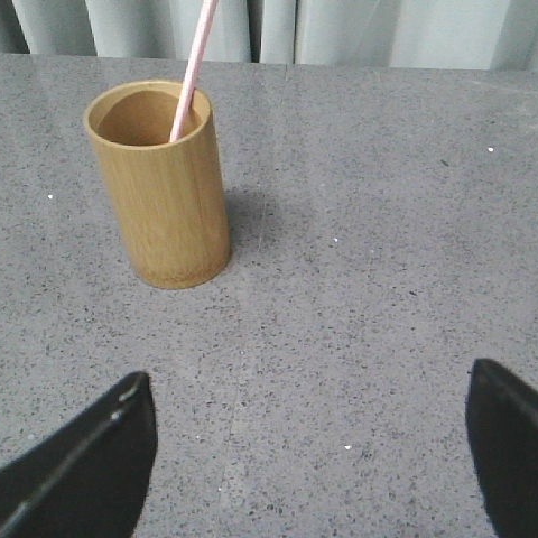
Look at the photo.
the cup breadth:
3 in
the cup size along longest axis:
6 in
